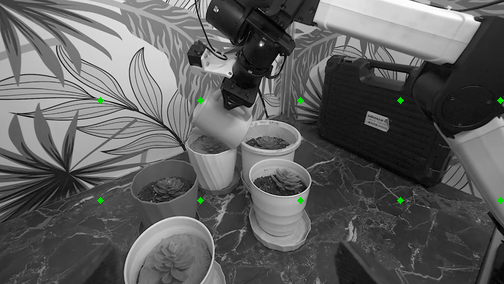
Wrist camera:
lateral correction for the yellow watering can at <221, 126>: left
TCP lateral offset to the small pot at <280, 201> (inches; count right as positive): 4.0
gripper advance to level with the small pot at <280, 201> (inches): 10.3
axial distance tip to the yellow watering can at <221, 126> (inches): 15.5
